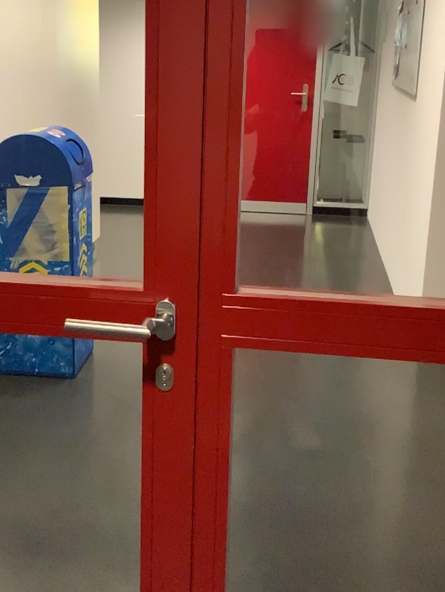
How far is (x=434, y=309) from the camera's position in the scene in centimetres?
133

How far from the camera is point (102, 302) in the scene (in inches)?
53.7

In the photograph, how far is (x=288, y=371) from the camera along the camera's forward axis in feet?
12.3

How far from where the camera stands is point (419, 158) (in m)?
4.05

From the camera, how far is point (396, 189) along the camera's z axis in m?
4.43

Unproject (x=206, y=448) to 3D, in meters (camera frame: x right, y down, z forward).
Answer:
(-0.03, 0.26, 1.43)

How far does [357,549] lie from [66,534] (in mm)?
891

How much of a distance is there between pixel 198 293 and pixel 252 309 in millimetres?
91

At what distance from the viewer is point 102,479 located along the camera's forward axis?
2.90m

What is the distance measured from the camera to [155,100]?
1.25 m

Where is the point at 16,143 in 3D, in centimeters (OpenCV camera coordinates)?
(-88, -65, 347)

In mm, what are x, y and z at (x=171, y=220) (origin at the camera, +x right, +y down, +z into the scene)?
(-81, -120, 1305)

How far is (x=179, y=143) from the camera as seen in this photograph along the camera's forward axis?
1.26 metres

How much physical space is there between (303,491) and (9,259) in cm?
163

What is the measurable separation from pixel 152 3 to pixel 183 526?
88cm

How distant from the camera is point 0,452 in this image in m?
3.03
